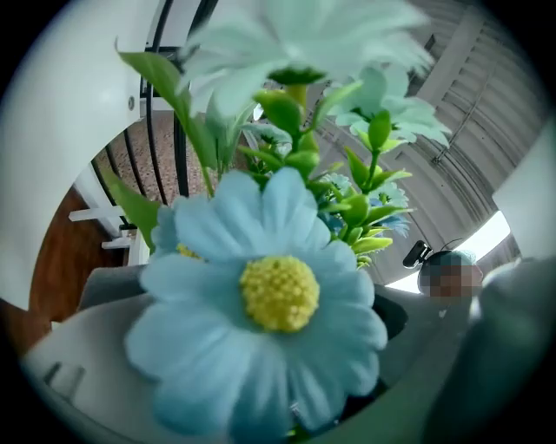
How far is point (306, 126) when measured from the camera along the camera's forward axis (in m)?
2.385

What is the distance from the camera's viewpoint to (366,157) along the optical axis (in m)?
1.520
